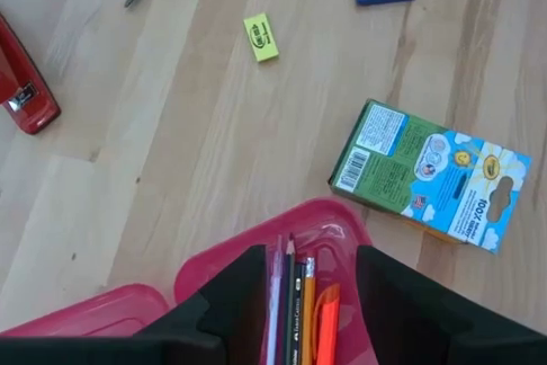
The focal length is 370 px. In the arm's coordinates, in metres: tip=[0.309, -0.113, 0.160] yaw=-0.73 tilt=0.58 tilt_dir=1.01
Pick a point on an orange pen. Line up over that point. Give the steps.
Orange pen: at (328, 301)
Going straight down, the gripper lands at: (318, 274)
Gap right in the picture ~ 0.007 m
Gap up in the picture ~ -0.018 m
Picture right, in the arm's axes = (cos(yaw), sin(yaw)) = (cos(-0.73), sin(-0.73)) = (0.745, -0.667)
Picture up, in the arm's axes = (-sin(yaw), cos(yaw)) = (0.667, 0.745)
Move = gap right * picture right + gap up * picture up = 0.007 * (0.745, -0.667) + (-0.018) * (0.667, 0.745) = (-0.007, -0.018) m
Goal = tip + move = (0.309, -0.113) + (-0.007, -0.018) = (0.302, -0.131) m
Distance to move = sqrt((-0.007)**2 + (-0.018)**2) = 0.019 m
Lined up to begin with (within 0.02 m)? 0.019 < 0.02, so yes
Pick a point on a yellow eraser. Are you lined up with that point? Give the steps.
Yellow eraser: at (258, 27)
Going straight down, the gripper lands at: (318, 274)
Gap right in the picture ~ -0.047 m
Gap up in the picture ~ 0.210 m
Picture right, in the arm's axes = (cos(yaw), sin(yaw)) = (cos(-0.73), sin(-0.73)) = (0.745, -0.667)
Picture up, in the arm's axes = (-sin(yaw), cos(yaw)) = (0.667, 0.745)
Move = gap right * picture right + gap up * picture up = -0.047 * (0.745, -0.667) + 0.210 * (0.667, 0.745) = (0.105, 0.188) m
Goal = tip + move = (0.309, -0.113) + (0.105, 0.188) = (0.414, 0.075) m
Distance to move = sqrt(0.105**2 + 0.188**2) = 0.215 m
Lined up (within 0.02 m)? 0.215 >= 0.02, so no
